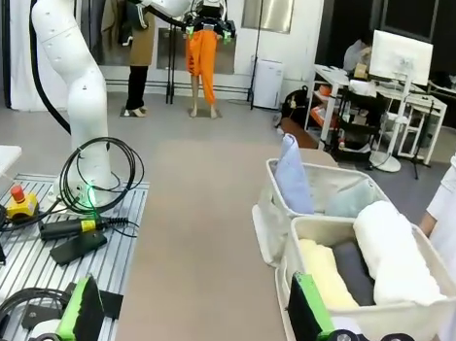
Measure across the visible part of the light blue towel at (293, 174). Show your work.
Real span ≈ 6.3 cm
Edges: (276, 180), (304, 172)
Span in pixels = √((304 - 276)² + (180 - 172)²) = 29 px
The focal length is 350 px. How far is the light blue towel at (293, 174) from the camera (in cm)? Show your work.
Distance = focal length · real span / span in pixels = 350 · 6.3 / 29 = 76.0 cm
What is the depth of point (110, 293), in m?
0.77
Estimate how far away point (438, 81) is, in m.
3.85
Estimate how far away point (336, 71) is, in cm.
344.0
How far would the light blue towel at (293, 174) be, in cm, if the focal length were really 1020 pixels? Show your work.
Distance = focal length · real span / span in pixels = 1020 · 6.3 / 29 = 221.6 cm
